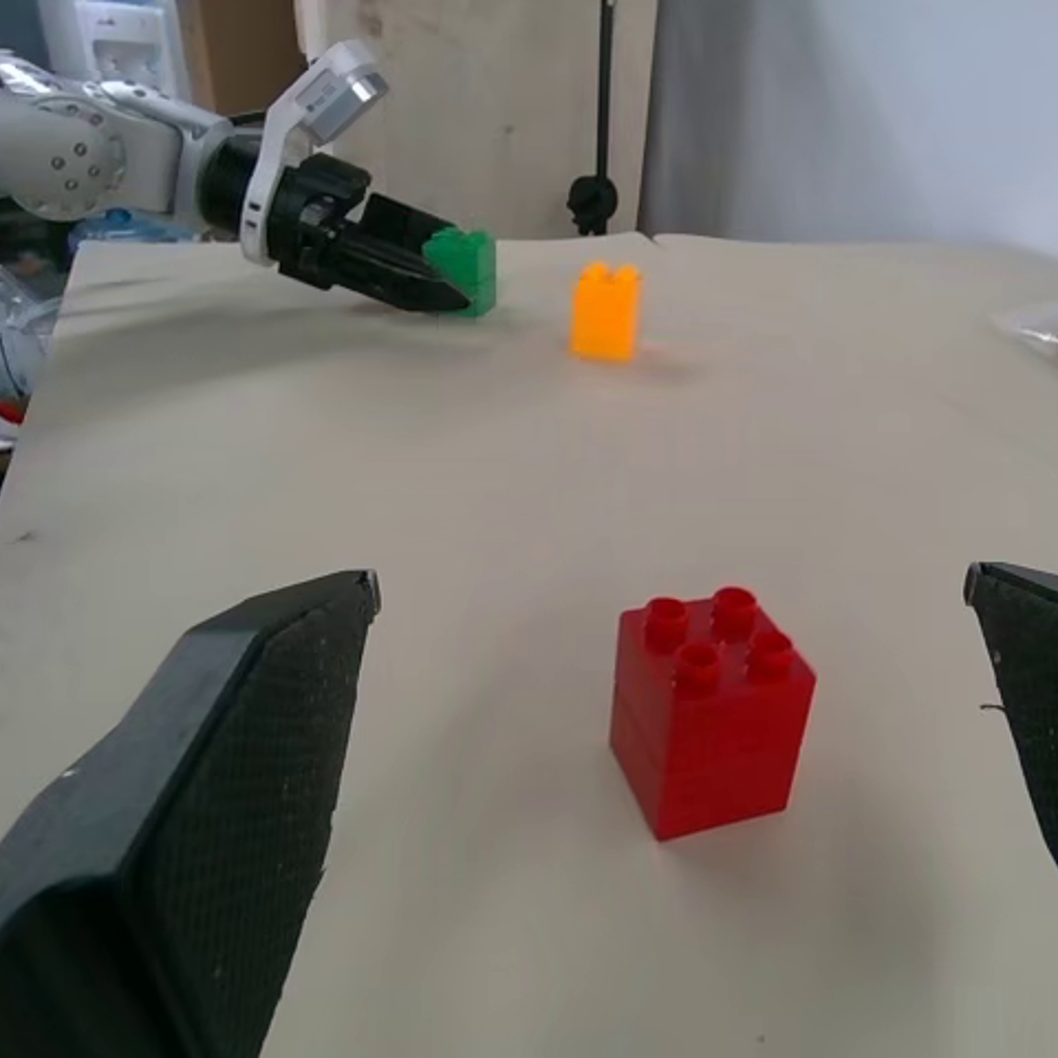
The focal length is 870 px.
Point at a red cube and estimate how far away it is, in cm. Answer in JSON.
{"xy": [713, 708], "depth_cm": 16.7}
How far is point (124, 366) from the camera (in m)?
0.382
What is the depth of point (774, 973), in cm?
15.6
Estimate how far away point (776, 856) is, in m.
0.180
